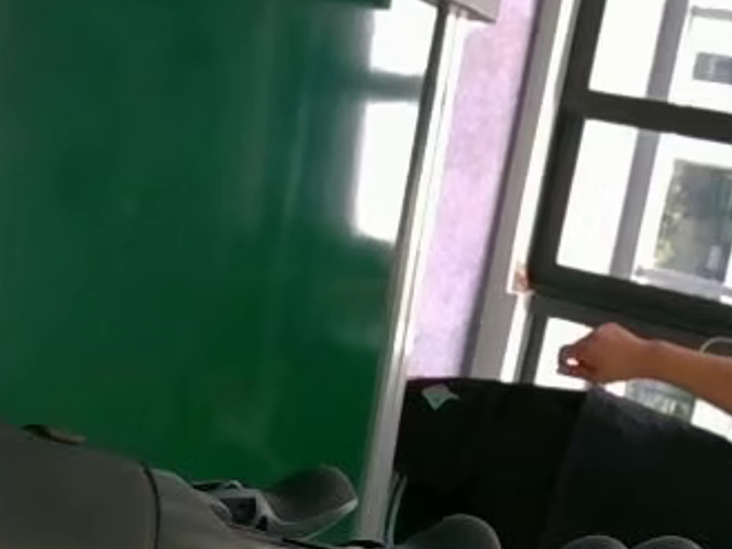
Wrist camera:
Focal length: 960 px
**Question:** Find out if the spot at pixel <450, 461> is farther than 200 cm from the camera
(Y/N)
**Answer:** N

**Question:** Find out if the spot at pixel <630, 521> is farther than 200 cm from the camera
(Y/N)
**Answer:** N

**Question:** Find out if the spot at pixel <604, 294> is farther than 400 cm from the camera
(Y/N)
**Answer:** N

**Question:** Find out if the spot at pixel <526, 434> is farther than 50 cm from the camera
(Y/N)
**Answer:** Y

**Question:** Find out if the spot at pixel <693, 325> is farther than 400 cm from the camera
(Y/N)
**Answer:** N

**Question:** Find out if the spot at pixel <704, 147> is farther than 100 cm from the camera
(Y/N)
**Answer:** Y

